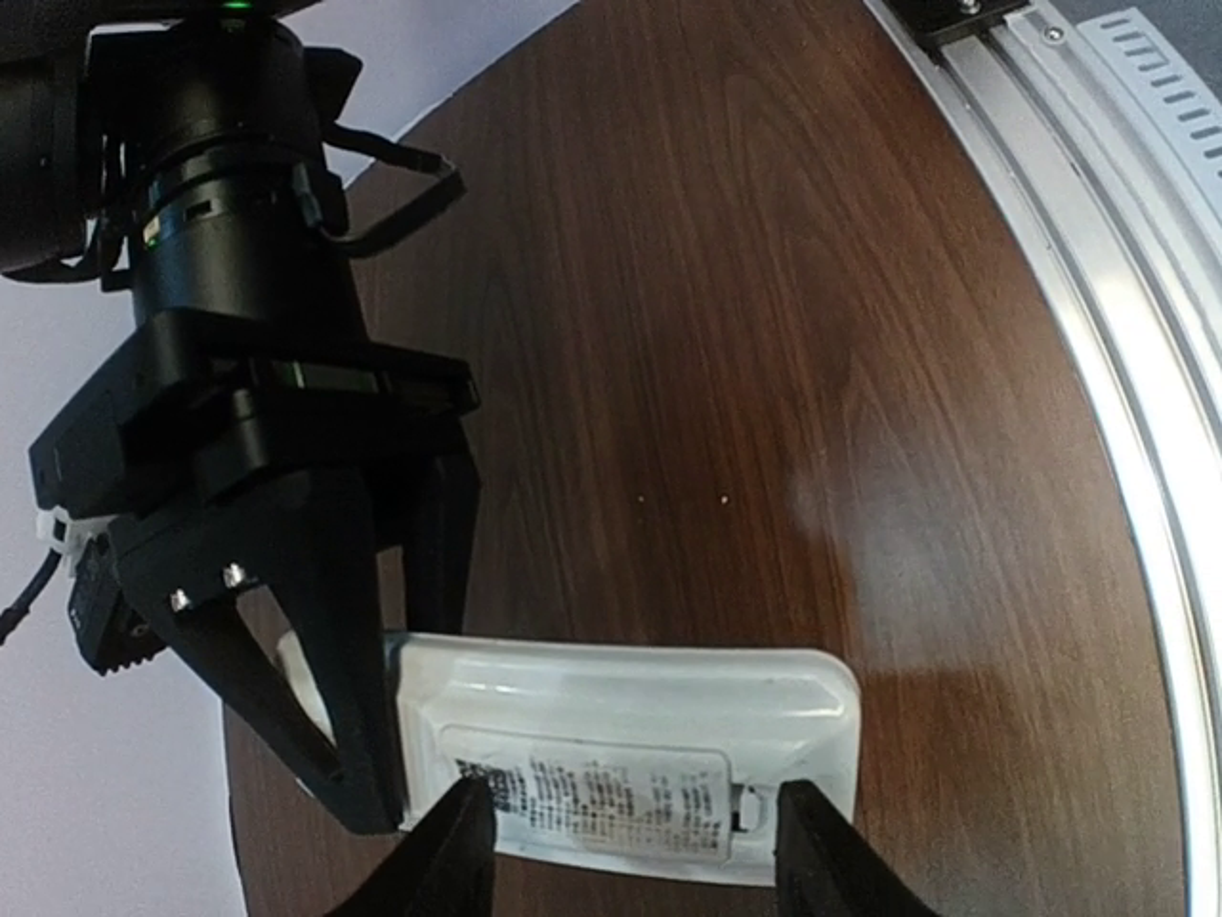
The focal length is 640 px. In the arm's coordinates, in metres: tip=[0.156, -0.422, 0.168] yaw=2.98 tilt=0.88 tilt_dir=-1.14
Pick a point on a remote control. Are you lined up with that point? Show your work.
Remote control: pixel (631, 736)
Going straight down, the gripper lands at: (662, 801)
Error right in the image ~ -0.004 m
Error up in the image ~ 0.012 m
Image right, in the arm's axes = (cos(yaw), sin(yaw)) = (cos(2.98), sin(2.98)) = (-0.987, 0.161)
Image up, in the arm's axes = (-sin(yaw), cos(yaw)) = (-0.161, -0.987)
Move = error right * image right + error up * image up = -0.004 * (-0.987, 0.161) + 0.012 * (-0.161, -0.987) = (0.002, -0.012) m
Goal = tip + move = (0.156, -0.422) + (0.002, -0.012) = (0.158, -0.434) m
Length of the move = sqrt(0.002**2 + (-0.012)**2) = 0.012 m
Lined up (within 0.02 m)? 0.012 < 0.02, so yes
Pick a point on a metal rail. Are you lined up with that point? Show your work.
Metal rail: pixel (1125, 383)
Going straight down, the gripper lands at: (662, 801)
Error right in the image ~ 0.113 m
Error up in the image ~ 0.111 m
Image right, in the arm's axes = (cos(yaw), sin(yaw)) = (cos(2.98), sin(2.98)) = (-0.987, 0.161)
Image up, in the arm's axes = (-sin(yaw), cos(yaw)) = (-0.161, -0.987)
Move = error right * image right + error up * image up = 0.113 * (-0.987, 0.161) + 0.111 * (-0.161, -0.987) = (-0.129, -0.091) m
Goal = tip + move = (0.156, -0.422) + (-0.129, -0.091) = (0.027, -0.513) m
Length of the move = sqrt((-0.129)**2 + (-0.091)**2) = 0.158 m
Lined up (within 0.02 m)? 0.158 >= 0.02, so no
